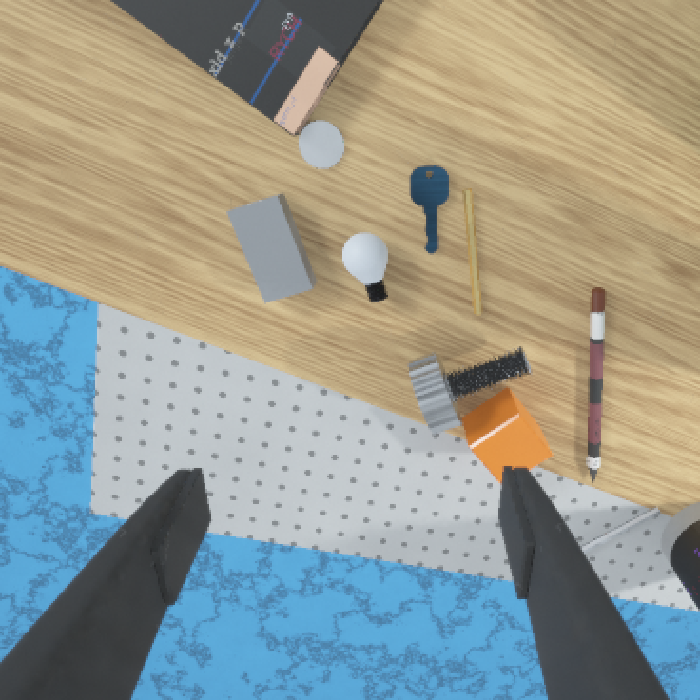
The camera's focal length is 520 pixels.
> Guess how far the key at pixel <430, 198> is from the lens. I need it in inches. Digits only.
11.6
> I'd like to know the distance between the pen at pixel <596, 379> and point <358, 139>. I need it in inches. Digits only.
8.3
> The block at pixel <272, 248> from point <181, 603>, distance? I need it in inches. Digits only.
63.9
